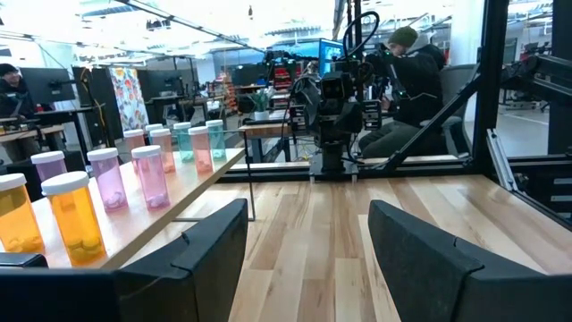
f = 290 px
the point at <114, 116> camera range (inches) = 187.3
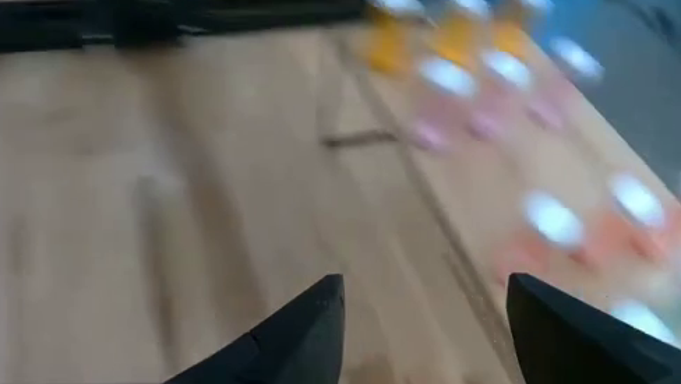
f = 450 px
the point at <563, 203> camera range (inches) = 12.4
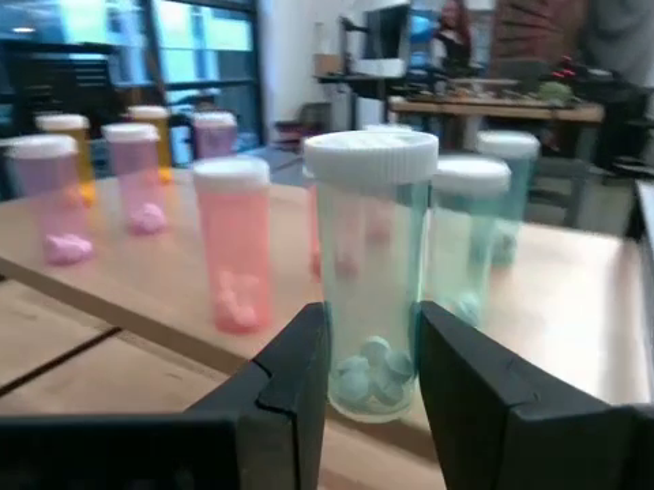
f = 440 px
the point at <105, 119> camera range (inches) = 86.6
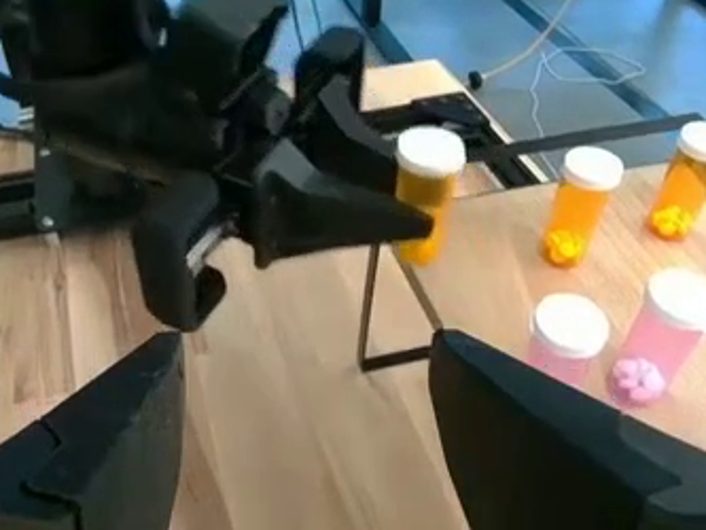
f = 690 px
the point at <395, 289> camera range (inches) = 22.4
